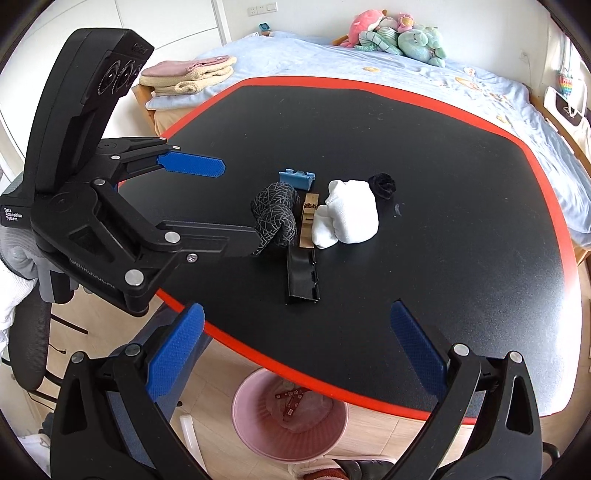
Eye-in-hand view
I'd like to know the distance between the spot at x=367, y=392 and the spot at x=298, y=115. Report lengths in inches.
14.0
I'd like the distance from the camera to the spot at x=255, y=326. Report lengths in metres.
0.153
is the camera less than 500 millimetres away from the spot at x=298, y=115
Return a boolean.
True
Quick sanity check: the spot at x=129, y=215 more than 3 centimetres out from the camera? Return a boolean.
True
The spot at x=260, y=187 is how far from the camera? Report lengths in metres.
0.231
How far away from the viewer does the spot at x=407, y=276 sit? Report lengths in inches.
6.3
